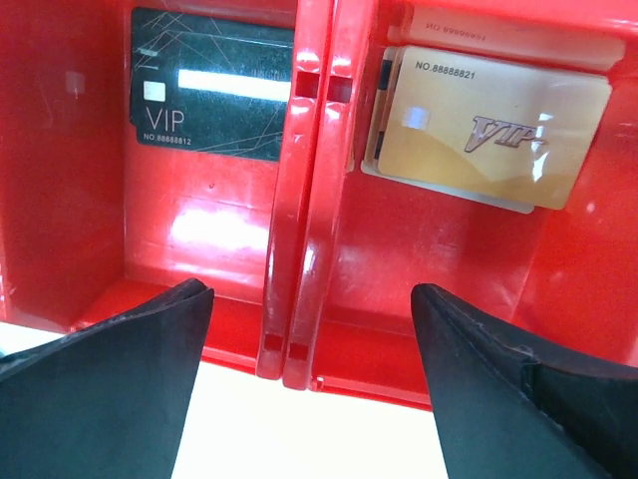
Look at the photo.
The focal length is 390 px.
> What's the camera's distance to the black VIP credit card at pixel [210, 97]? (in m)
0.186
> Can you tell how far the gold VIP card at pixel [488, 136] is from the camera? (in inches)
6.5
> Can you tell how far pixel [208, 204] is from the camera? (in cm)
21.1
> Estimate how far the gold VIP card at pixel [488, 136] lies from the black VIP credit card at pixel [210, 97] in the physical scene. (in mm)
128
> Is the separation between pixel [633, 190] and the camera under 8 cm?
No.
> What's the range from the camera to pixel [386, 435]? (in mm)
246
